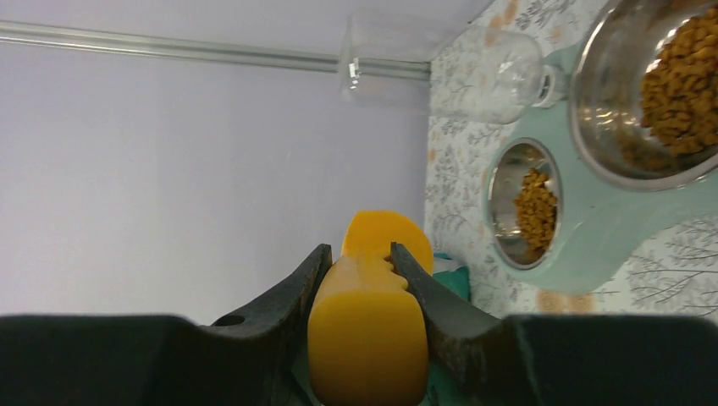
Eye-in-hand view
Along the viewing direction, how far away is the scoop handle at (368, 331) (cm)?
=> 8.5
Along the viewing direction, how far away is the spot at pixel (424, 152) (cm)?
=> 82.4
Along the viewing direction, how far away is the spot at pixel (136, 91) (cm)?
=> 71.9
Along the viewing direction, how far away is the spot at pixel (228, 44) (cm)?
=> 73.1
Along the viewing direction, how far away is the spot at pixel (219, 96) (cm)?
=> 74.5
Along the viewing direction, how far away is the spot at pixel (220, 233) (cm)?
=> 75.9
